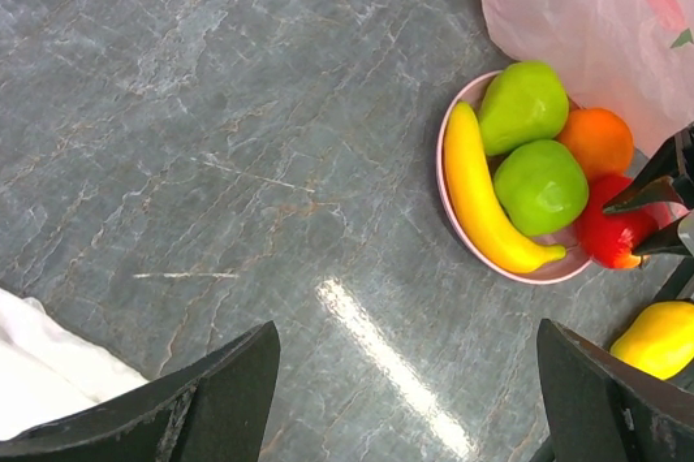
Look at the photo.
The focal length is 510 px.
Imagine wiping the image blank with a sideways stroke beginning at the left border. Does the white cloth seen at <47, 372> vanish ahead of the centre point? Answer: yes
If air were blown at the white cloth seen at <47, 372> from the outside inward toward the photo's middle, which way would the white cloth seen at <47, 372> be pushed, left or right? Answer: right
